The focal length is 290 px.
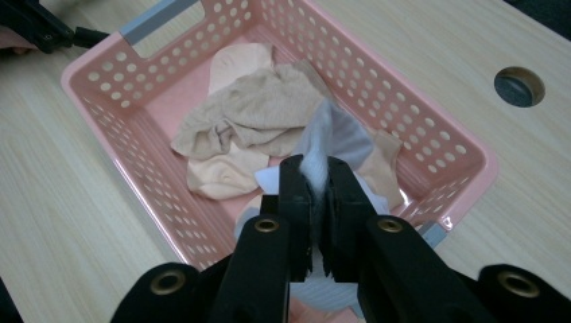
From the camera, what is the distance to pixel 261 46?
0.329 m

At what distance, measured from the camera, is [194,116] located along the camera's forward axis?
30.9 centimetres

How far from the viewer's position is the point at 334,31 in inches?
9.76

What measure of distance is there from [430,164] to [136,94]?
0.296 m

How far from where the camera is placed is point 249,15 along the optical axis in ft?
1.088

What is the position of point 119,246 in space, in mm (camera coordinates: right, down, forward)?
(-160, 83, 280)

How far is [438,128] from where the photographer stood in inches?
8.78

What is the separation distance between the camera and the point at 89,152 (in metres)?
0.314

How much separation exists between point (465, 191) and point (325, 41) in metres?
0.171

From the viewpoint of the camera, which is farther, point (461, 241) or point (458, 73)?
point (458, 73)

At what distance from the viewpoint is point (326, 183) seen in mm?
93

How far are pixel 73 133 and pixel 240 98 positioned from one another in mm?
195

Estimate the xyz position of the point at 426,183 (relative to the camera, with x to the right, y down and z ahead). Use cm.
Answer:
(13.3, 2.1, 27.4)

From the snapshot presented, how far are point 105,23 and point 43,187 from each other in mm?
217

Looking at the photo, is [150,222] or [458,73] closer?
[150,222]

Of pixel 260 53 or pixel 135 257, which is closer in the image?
pixel 135 257

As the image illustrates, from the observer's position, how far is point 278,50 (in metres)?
0.336
